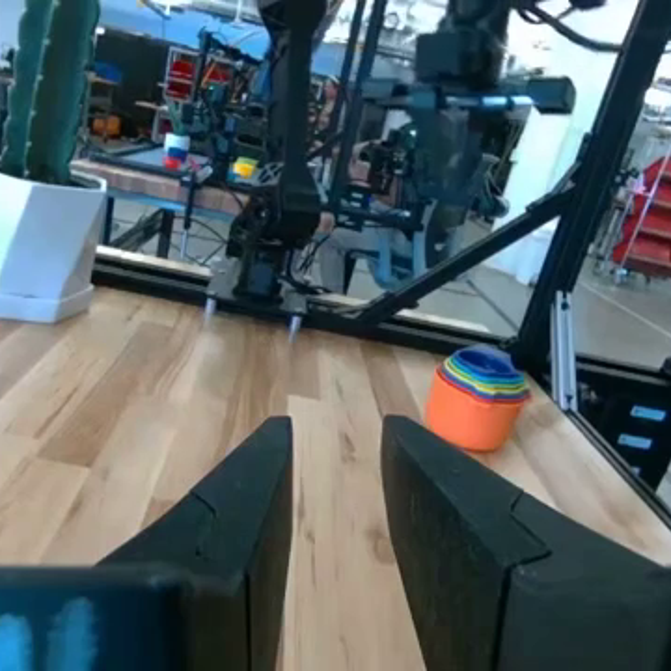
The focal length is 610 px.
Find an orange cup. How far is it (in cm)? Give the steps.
Position in the image: (474, 422)
Endpoints: (427, 403), (511, 430)
Apparent size = sqrt((511 - 427)**2 + (430 - 403)**2) = 88 px
True size ~ 7.6 cm
Depth = focal length * true size / apparent size = 610 * 7.6 / 88 = 52.7 cm
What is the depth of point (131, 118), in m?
4.989
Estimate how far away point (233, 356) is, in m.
0.632
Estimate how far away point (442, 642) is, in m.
0.077
